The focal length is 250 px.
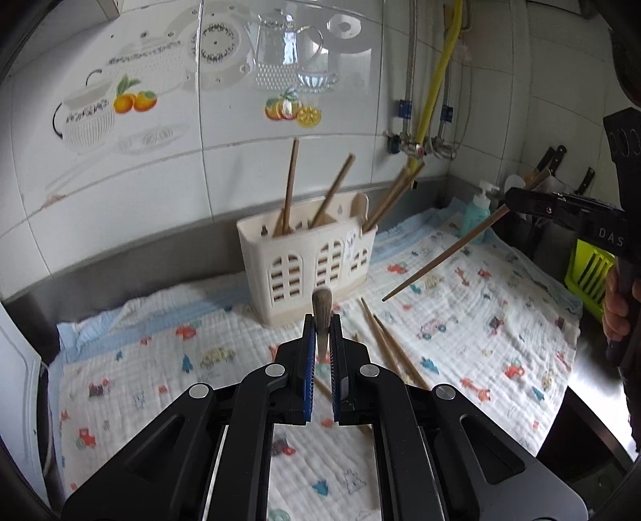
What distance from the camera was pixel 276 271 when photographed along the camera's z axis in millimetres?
283

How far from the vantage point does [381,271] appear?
44.4 centimetres

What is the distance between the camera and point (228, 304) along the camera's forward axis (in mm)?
361

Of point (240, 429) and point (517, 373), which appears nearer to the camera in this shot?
point (240, 429)

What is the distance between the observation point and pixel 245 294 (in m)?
0.381

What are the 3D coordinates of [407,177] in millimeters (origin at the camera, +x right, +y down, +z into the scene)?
(92, -89, 249)

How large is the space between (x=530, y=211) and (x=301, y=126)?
0.349 m

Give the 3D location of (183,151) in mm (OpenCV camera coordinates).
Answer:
(-197, -151, 284)

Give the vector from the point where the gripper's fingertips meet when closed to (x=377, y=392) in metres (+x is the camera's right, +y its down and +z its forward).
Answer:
(0.016, 0.005, -0.065)

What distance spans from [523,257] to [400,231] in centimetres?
33.5

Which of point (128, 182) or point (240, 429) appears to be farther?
point (128, 182)

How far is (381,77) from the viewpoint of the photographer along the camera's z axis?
376 mm

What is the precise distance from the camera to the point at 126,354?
0.833ft

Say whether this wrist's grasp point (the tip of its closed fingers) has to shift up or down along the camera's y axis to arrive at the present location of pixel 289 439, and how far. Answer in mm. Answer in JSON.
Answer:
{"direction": "down", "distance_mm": 154}

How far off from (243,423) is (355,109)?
47.4 cm

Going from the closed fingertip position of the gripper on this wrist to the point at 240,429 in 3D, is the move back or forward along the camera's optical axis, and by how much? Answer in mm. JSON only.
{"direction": "back", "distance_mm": 84}

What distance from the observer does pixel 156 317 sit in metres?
0.314

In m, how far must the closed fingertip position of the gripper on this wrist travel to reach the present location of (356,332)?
0.216

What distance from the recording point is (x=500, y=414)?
20.8cm

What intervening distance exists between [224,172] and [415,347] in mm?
376

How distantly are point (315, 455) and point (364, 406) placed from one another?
0.670ft

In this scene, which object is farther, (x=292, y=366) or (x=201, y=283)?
(x=201, y=283)

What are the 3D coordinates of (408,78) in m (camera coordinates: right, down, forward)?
(0.166, -0.352, 0.365)

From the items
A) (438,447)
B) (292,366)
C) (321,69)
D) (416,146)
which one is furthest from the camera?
(416,146)

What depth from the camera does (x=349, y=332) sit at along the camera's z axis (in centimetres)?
33.2

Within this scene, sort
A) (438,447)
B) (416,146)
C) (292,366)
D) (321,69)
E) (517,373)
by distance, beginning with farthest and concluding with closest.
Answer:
(416,146), (321,69), (517,373), (292,366), (438,447)

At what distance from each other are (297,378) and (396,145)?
1.682ft
